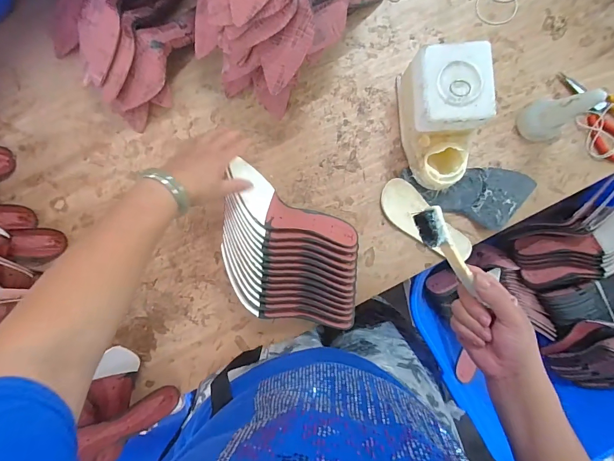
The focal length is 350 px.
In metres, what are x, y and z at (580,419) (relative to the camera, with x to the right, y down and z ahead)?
(0.633, 0.436, 0.853)

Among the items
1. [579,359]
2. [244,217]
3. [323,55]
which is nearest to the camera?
[244,217]

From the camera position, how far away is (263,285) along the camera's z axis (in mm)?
564

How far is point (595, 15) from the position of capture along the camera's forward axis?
605 mm

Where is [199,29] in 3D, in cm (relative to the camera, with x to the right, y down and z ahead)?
(-17.0, -31.9, 53.7)

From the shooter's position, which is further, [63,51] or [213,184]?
[63,51]

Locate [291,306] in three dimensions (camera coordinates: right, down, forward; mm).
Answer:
(-25, 121, 574)

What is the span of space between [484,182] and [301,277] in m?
0.350

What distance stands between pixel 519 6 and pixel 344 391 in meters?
0.694

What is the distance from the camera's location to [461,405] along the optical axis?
71.4 cm

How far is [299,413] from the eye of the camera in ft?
0.905

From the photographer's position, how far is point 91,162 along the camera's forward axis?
62.2 centimetres

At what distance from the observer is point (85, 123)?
61.2 centimetres

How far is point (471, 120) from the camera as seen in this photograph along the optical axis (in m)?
0.504

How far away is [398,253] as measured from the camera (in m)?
0.621

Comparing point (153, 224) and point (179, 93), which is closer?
point (153, 224)

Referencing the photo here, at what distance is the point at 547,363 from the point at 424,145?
671 mm

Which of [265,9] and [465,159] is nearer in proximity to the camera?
[265,9]

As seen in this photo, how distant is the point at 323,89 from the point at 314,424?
52.7 cm

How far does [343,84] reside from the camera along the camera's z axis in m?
0.612

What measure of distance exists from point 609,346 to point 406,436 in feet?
2.488

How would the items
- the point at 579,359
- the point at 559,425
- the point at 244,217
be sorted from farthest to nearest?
the point at 579,359, the point at 244,217, the point at 559,425

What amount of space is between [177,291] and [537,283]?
755mm
